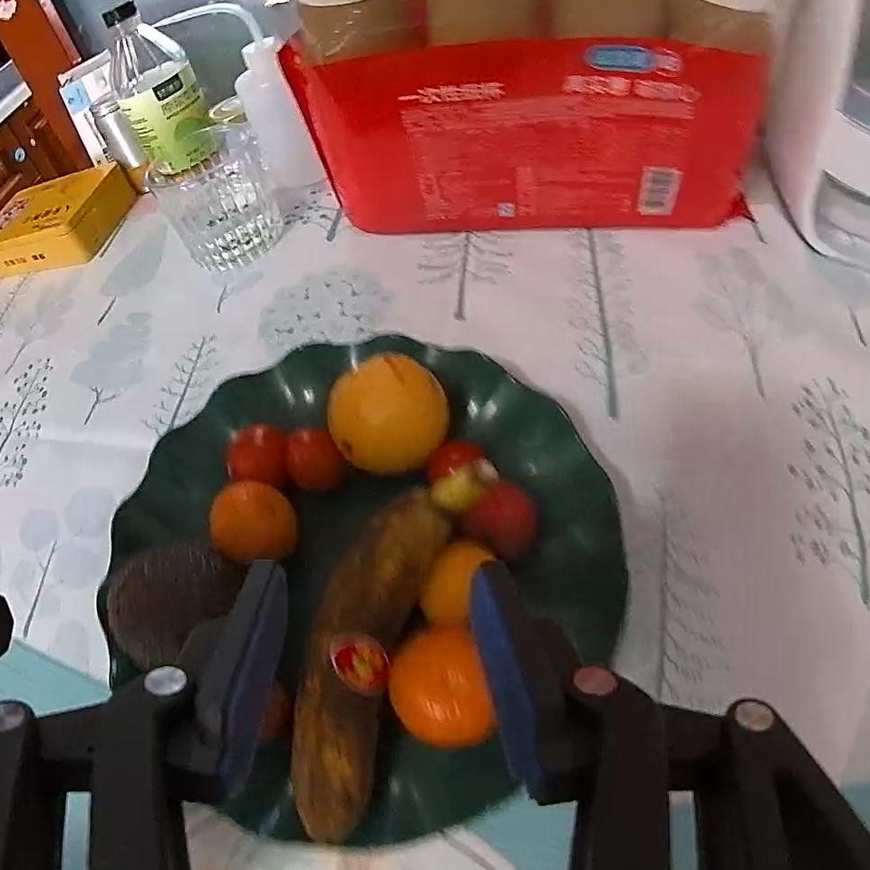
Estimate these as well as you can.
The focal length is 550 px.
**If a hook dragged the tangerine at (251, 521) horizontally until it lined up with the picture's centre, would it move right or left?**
Right

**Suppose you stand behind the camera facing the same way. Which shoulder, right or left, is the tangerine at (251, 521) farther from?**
Right

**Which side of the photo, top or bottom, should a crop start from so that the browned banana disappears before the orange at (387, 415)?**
Bottom

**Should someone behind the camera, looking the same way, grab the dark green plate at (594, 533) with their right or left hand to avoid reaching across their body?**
Right

